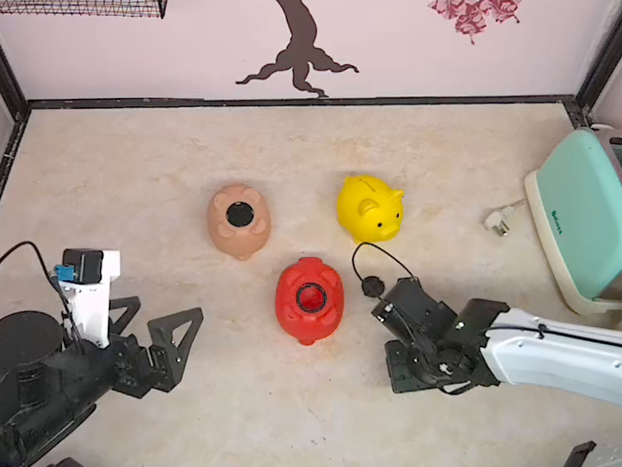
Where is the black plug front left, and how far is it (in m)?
(239, 214), 0.951 m
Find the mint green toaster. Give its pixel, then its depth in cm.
(617, 212), 85.1 cm
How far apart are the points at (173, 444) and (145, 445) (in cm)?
3.8
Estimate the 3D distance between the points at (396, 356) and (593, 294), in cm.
34.9
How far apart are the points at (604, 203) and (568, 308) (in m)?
0.18
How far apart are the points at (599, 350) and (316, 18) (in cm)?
79.9
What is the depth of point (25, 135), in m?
1.19
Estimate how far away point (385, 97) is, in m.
1.25
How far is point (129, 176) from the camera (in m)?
1.12
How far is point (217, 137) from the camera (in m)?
1.18
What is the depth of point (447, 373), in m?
0.63
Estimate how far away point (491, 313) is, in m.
0.63
